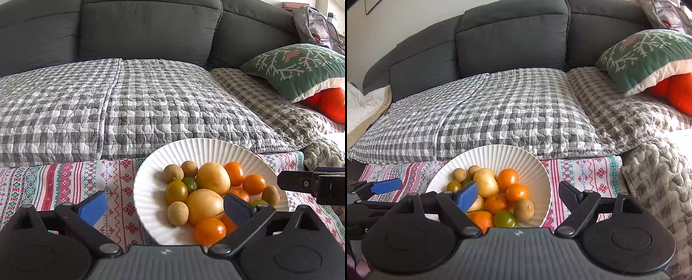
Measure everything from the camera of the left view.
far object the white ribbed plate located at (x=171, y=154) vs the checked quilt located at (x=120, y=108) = checked quilt
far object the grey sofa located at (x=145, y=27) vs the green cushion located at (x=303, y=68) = grey sofa
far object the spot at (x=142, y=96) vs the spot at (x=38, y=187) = spot at (x=142, y=96)
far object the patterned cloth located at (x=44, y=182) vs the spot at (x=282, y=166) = spot at (x=282, y=166)
